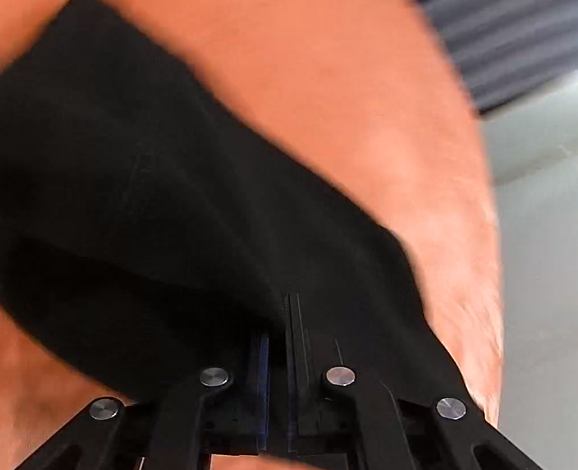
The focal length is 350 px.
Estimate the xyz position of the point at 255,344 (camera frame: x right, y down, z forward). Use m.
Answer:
(-0.010, 0.032, 0.099)

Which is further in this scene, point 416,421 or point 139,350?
point 139,350

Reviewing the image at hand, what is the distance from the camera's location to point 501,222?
6.267 ft

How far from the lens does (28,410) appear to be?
0.320ft

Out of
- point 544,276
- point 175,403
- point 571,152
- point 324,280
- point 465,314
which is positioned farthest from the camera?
point 571,152

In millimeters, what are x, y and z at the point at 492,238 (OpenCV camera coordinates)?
(630, 16, 968)

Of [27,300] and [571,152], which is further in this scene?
[571,152]

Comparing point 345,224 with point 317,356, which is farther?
point 345,224

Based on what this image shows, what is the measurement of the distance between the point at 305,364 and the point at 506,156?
266.7cm

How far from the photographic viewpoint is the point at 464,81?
5.629ft

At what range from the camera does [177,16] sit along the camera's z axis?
0.218 metres

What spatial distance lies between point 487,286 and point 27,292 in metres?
0.871

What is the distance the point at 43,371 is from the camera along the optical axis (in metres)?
0.106

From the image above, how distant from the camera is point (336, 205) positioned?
0.844ft

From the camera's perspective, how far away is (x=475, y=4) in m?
1.359

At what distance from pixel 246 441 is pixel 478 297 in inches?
28.45

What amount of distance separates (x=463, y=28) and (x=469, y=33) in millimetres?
43

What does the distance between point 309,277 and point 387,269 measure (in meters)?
0.100

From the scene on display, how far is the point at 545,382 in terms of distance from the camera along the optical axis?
1199mm

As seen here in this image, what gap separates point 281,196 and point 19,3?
0.203m

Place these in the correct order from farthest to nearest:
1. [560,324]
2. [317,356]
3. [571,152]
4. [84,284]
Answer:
[571,152]
[560,324]
[84,284]
[317,356]

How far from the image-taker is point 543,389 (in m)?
1.186

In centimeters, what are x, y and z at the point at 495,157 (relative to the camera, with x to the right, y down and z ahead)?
(152.0, -54.8, 223.3)
